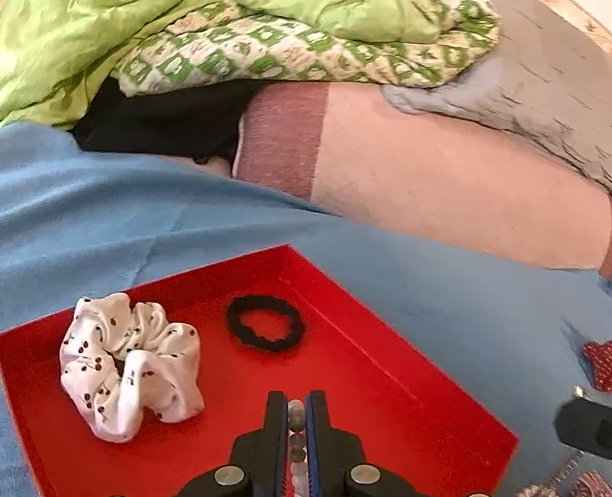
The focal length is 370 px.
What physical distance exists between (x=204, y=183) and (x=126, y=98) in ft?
0.636

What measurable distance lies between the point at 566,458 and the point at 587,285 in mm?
469

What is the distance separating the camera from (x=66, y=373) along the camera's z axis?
152mm

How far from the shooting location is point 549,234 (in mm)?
559

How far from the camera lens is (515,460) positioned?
212 millimetres

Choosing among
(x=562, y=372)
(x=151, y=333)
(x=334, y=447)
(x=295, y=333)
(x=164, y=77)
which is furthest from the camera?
(x=164, y=77)

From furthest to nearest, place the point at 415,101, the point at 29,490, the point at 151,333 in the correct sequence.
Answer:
the point at 415,101 → the point at 151,333 → the point at 29,490

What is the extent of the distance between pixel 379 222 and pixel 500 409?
1.047ft

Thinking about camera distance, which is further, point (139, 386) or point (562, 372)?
point (562, 372)

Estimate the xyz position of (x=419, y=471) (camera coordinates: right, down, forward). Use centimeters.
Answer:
(7.2, 13.6, 19.0)

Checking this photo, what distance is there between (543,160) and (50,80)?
76.0 centimetres

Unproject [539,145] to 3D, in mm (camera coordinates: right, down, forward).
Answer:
(402, -194, 533)

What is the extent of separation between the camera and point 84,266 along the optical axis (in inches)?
10.15

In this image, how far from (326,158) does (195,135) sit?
0.188 metres

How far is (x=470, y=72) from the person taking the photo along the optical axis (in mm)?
474

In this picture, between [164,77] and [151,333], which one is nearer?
[151,333]

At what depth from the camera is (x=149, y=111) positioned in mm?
454

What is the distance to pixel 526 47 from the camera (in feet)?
1.572

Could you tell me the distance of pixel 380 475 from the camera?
0.236 ft

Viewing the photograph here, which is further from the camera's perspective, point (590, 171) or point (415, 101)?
point (590, 171)

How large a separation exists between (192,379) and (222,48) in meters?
0.407

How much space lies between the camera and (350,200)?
504 mm

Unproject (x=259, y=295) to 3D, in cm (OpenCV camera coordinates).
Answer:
(-3.6, 3.6, 28.2)
